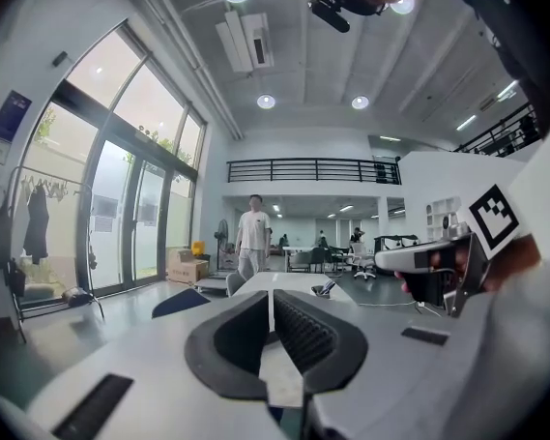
camera to the spot at pixel <194, 116> distance pls
[cm] Write numbers in words.
three hundred twenty-three centimetres
Distance of the spot at pixel <376, 275> from camera < 150 centimetres? (yes/no)
no
The spot at pixel <321, 250> — depth in cm? Write numbers in words.
three hundred thirty-seven centimetres
In the actual world, the spot at pixel <303, 171> is how far from the spot at pixel <162, 103> in cm? Write numbers in words.
four hundred twenty centimetres
